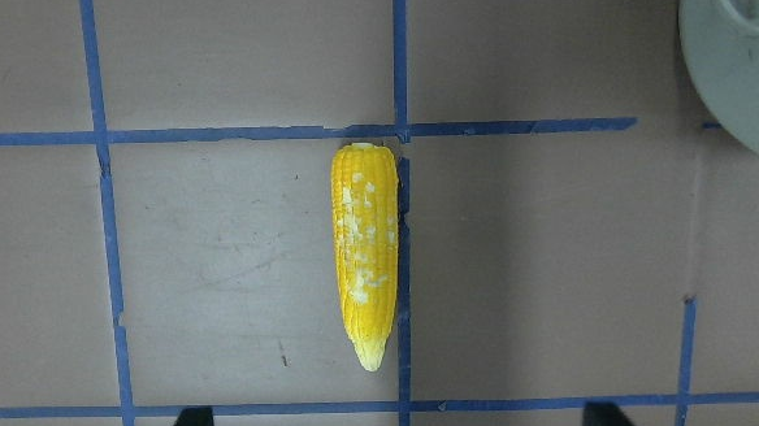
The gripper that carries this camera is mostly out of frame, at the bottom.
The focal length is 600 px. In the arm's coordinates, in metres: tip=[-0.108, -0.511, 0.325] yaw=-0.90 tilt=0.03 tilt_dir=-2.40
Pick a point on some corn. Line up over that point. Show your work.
Corn: at (364, 175)
Going straight down, the gripper lands at: (365, 226)
Gap right in the picture: about 0.001 m
Gap up in the picture: about 0.038 m
Picture right, in the arm's axes = (cos(yaw), sin(yaw)) = (cos(-0.90), sin(-0.90)) = (0.622, -0.783)
Picture up, in the arm's axes = (-sin(yaw), cos(yaw)) = (0.783, 0.622)
Move = gap right * picture right + gap up * picture up = 0.001 * (0.622, -0.783) + 0.038 * (0.783, 0.622) = (0.030, 0.023) m
New position = tip + move = (-0.108, -0.511) + (0.030, 0.023) = (-0.078, -0.488) m
Distance to move = sqrt(0.030^2 + 0.023^2) = 0.038 m
Lined up to begin with (within 0.02 m)? 0.038 >= 0.02, so no
